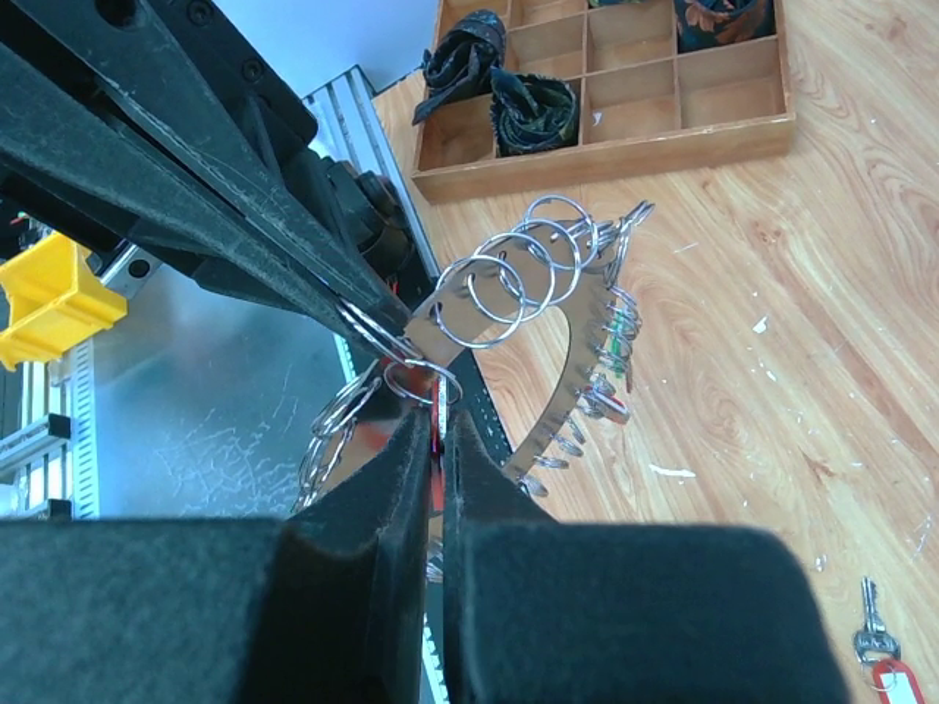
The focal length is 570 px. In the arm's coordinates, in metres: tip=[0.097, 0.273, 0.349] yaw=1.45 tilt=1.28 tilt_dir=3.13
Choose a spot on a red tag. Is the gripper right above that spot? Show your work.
Red tag: pixel (895, 681)
Going straight down, the gripper lands at: (602, 532)
Offset right in the picture ≈ 0.171 m
Offset up in the picture ≈ -0.092 m
Picture right, in the arm's axes = (cos(yaw), sin(yaw)) = (cos(1.45), sin(1.45)) = (0.121, 0.993)
Picture up, in the arm's axes = (-sin(yaw), cos(yaw)) = (-0.993, 0.121)
Move = offset right × picture right + offset up × picture up = 0.171 × (0.121, 0.993) + (-0.092) × (-0.993, 0.121) = (0.112, 0.159) m
Goal = tip + move = (0.097, 0.273) + (0.112, 0.159) = (0.209, 0.432) m
Distance to move = √(0.112² + 0.159²) = 0.194 m
Lined up (within 0.02 m)? 0.194 ≥ 0.02, so no
